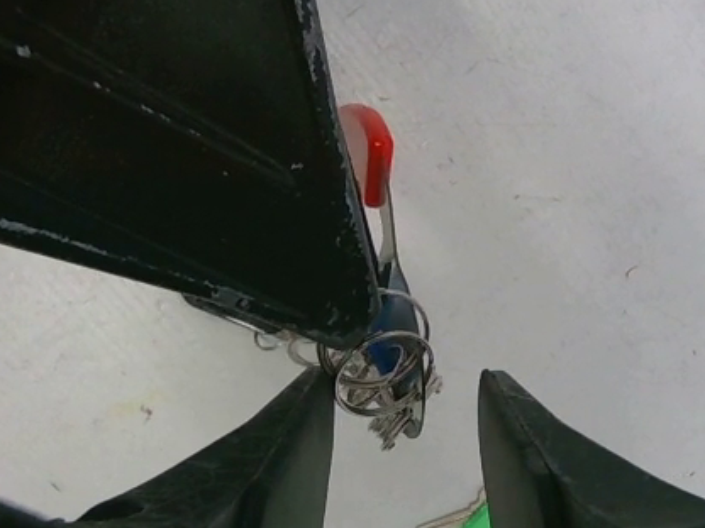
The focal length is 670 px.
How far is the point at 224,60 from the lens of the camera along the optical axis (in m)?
0.100

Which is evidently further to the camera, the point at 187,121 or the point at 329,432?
the point at 329,432

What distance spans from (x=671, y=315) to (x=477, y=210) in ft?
0.358

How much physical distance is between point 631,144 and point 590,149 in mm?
20

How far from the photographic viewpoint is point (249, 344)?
0.949ft

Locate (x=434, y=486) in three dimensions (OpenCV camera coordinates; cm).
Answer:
(3.8, 10.4, 30.6)

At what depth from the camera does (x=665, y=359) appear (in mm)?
306

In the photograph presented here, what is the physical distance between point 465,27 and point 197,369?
182mm

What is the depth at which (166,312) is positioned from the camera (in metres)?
0.285

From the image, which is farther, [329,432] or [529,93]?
[529,93]

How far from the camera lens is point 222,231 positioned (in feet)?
0.366

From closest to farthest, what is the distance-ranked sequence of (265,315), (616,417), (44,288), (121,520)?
(121,520)
(265,315)
(44,288)
(616,417)

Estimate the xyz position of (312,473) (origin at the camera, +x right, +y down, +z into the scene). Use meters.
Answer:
(-0.007, 0.037, 0.117)

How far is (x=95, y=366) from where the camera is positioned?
28.6 cm

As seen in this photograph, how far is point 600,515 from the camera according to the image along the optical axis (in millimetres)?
61

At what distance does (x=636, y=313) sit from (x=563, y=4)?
142mm

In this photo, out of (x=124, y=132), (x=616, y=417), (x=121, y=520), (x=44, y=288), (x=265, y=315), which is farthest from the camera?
(x=616, y=417)

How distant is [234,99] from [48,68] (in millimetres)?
25

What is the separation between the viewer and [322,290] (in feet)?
0.404

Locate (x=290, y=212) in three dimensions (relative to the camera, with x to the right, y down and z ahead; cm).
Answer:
(-1.0, -0.9, 11.4)

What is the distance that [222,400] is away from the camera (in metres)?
0.292

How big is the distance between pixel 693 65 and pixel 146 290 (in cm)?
25.6
